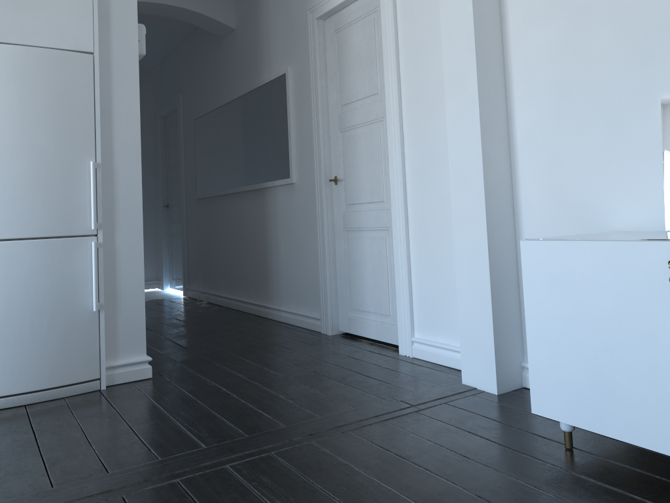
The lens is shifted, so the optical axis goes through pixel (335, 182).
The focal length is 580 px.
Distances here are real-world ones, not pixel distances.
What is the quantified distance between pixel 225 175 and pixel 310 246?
1.78m

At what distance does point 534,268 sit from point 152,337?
3.32 m

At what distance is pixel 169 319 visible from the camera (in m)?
5.28

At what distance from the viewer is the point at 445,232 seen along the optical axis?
3.21m

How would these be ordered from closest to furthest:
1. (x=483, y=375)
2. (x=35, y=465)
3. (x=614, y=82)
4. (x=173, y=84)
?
(x=35, y=465)
(x=614, y=82)
(x=483, y=375)
(x=173, y=84)

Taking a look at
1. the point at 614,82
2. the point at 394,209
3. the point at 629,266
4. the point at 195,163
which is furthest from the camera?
the point at 195,163

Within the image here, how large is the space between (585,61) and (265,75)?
316cm

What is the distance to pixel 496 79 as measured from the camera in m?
2.81

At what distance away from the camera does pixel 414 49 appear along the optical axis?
3425 millimetres

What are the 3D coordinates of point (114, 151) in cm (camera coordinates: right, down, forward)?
(-124, -17, 324)

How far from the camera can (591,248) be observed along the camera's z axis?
1.85 m

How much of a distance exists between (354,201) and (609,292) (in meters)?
2.38

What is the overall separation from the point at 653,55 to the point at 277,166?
3.18 meters

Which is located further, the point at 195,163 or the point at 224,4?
the point at 195,163

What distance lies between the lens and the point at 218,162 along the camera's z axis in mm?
6027

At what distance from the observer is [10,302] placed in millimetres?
2833

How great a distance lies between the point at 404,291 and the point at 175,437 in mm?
1615

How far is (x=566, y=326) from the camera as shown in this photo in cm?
193

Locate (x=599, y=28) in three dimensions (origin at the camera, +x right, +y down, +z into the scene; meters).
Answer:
(1.11, -0.65, 2.43)

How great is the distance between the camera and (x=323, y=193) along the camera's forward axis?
4252 millimetres

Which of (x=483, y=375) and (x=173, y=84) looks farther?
(x=173, y=84)

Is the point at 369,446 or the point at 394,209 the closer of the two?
the point at 369,446

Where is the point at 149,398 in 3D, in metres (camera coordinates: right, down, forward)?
(-0.92, 1.07, 2.86)
